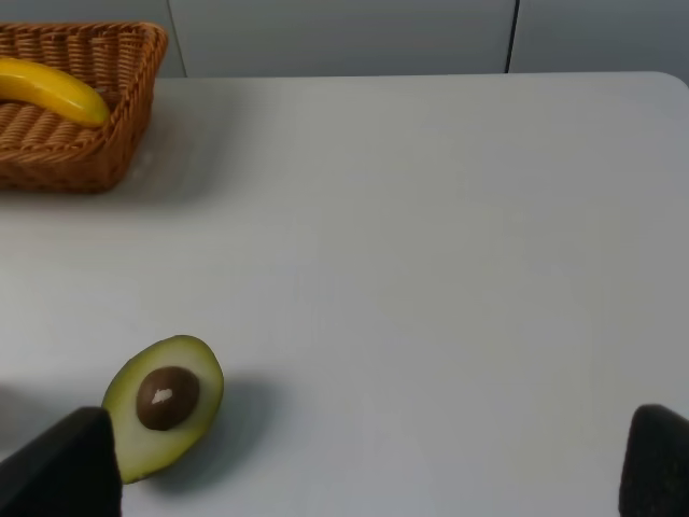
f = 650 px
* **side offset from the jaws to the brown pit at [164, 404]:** left by 107 mm
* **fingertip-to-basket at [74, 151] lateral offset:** left by 207 mm
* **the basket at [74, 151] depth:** 499 mm
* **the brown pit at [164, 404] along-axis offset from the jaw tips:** 219 mm
